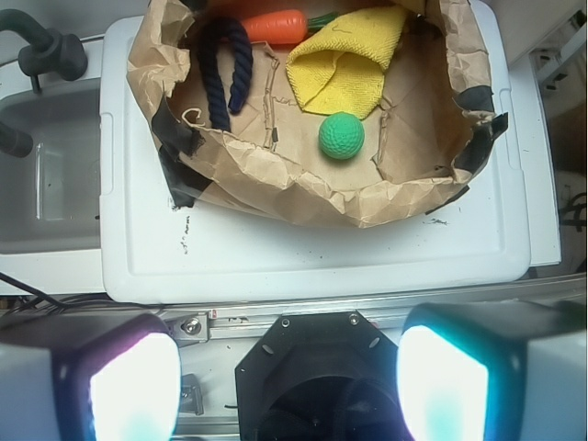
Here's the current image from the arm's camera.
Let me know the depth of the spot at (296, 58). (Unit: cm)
Depth: 28.9cm.
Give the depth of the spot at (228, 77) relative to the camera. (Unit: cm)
I'd estimate 29.5cm.
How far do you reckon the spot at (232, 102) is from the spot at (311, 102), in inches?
3.0in
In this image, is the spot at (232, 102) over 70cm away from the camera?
no
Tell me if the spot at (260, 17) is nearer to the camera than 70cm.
yes
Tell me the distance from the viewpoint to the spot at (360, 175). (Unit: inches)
11.5in.
